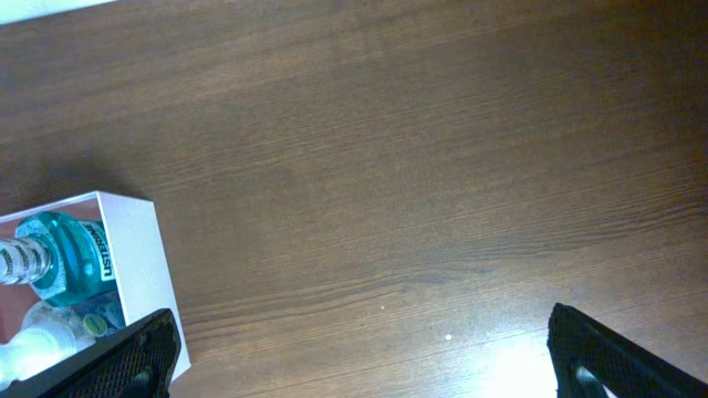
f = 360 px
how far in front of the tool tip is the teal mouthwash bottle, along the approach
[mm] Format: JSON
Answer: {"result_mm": 159}
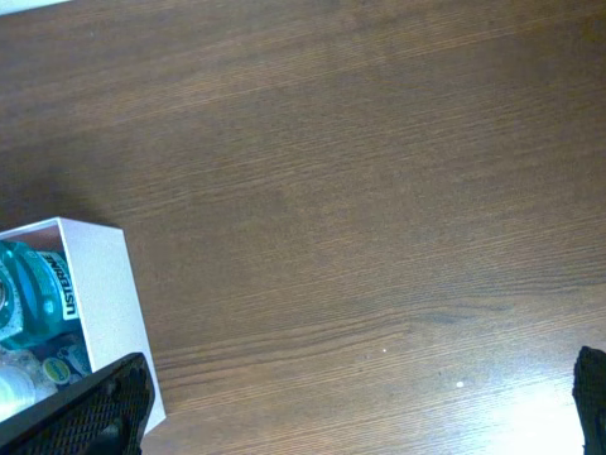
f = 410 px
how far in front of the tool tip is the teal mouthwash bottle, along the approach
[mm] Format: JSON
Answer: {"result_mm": 159}
